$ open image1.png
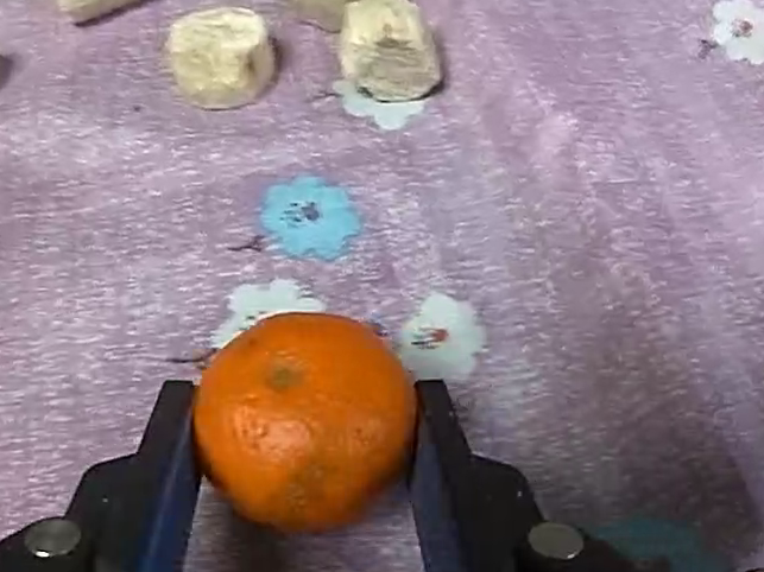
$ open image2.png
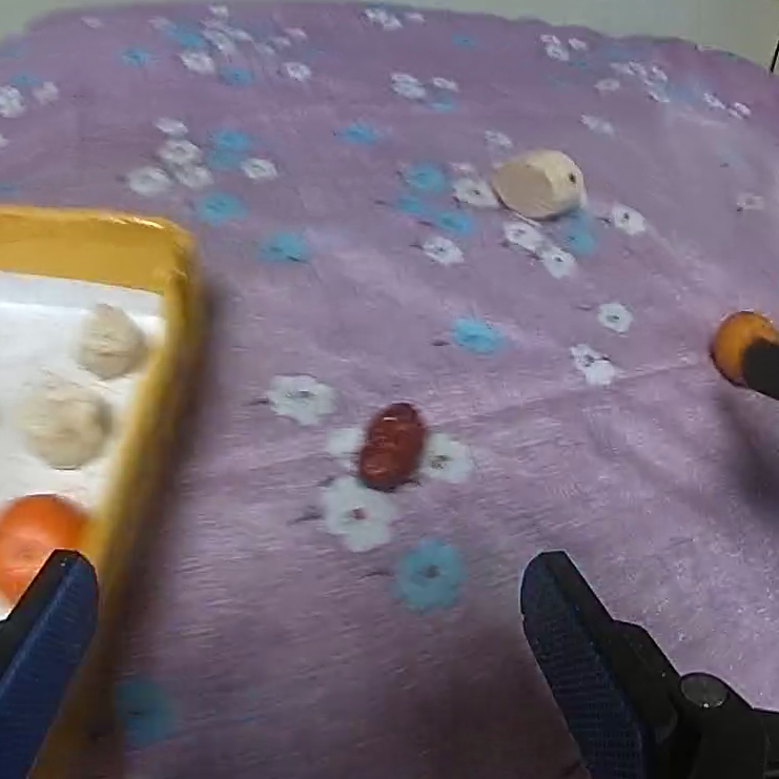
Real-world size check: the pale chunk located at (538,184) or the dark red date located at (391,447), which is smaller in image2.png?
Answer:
the dark red date
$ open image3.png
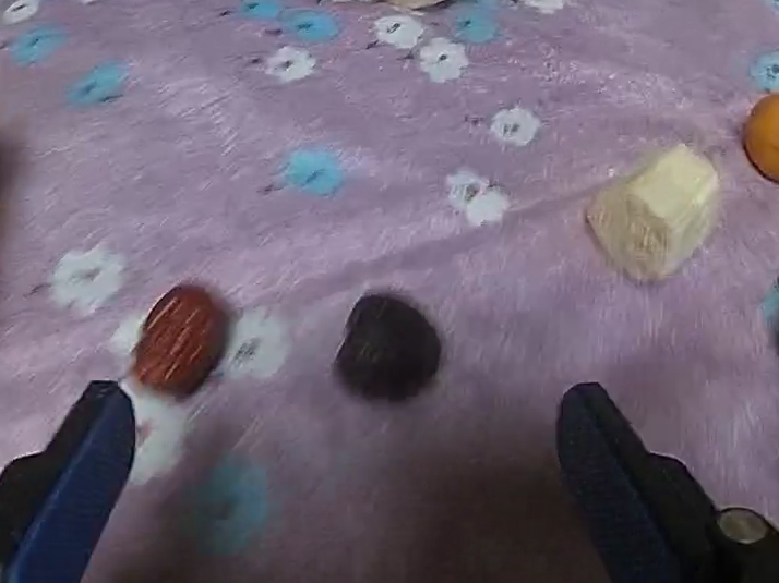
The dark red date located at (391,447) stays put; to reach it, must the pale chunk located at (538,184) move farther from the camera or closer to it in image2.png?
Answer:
closer
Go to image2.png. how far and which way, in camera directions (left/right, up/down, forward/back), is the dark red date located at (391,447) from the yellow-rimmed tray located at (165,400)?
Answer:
right: 67 mm / down: 14 mm / forward: 7 mm
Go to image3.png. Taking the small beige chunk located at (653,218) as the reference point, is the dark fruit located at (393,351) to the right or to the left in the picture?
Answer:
left
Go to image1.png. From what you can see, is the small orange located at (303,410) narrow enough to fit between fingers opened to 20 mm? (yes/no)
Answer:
no
